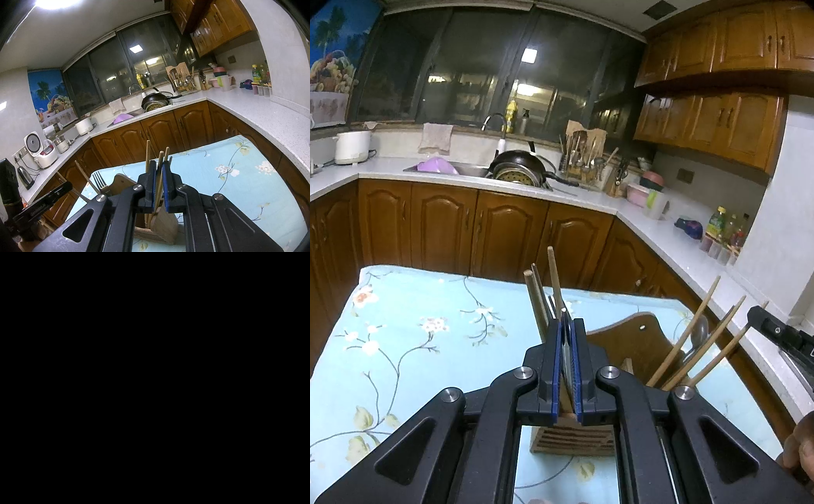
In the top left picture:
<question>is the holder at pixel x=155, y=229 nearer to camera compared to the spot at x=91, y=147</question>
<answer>Yes</answer>
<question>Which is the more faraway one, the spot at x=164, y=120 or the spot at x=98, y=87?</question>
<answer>The spot at x=98, y=87 is more distant.</answer>
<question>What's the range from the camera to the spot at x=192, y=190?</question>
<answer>The camera is 70 mm from the spot at x=192, y=190.</answer>
